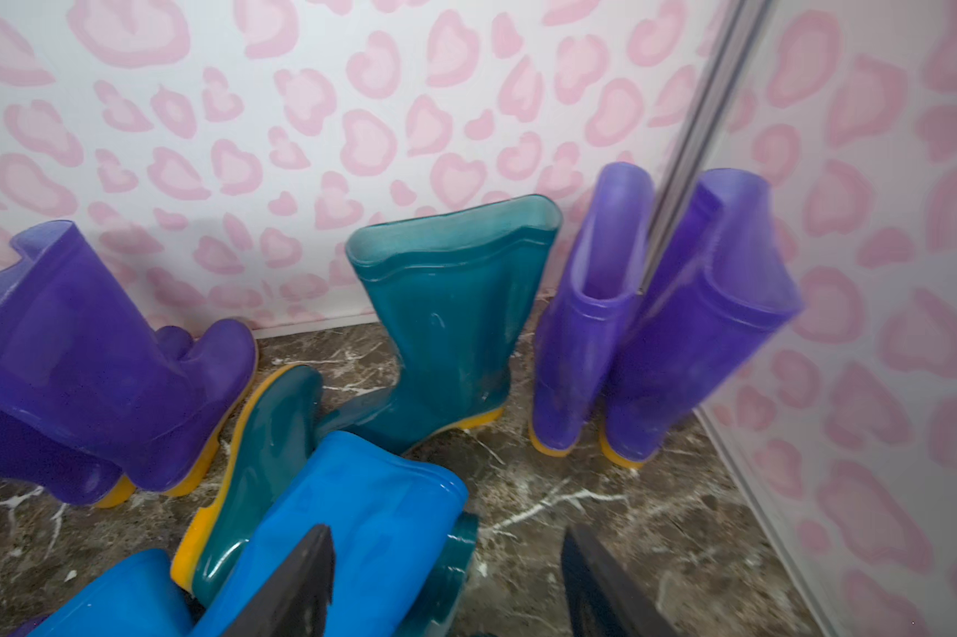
**Question:** How far must the end effector move forward until its tips are level with the purple boot at 42,338?
**Answer:** 7.6 inches

**Question:** how far till the fingertips are even with the teal boot at 446,271
**Answer:** 7.6 inches

**Question:** My fingers vs the purple boot at 42,338: how far apart, left to right?
**Answer:** 12.5 inches to the left

**Question:** How big a vertical shift, in the tool frame, aims the gripper at the teal boot at 446,271?
**Answer:** 0.2 inches up

